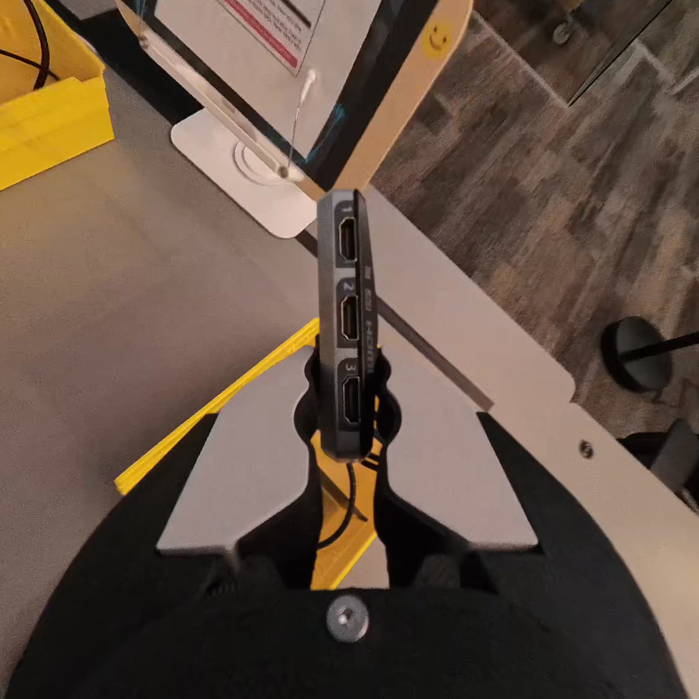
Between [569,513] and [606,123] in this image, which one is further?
[606,123]

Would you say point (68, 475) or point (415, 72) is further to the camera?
point (68, 475)

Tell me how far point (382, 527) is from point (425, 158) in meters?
1.928

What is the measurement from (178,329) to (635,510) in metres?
0.834

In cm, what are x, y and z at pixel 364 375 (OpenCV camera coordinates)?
(0.5, 0.9, 11.7)

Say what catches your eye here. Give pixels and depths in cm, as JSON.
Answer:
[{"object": "black HDMI switch", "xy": [344, 295], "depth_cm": 12.0}]

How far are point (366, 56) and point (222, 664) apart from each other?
0.411 m

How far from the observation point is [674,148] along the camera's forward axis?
2.537 meters

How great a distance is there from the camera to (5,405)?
37.6 cm

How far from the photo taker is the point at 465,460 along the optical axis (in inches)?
3.09

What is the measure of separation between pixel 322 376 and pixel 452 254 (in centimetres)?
161.5

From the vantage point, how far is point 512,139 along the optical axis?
1.981 metres

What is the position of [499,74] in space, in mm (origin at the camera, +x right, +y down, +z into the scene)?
(855, -1553, 2120)

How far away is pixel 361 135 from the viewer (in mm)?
366

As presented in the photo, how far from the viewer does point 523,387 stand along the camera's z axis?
602 millimetres

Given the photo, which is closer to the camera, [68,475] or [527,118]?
[68,475]

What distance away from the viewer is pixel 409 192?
5.346 feet

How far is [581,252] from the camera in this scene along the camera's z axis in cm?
188.6
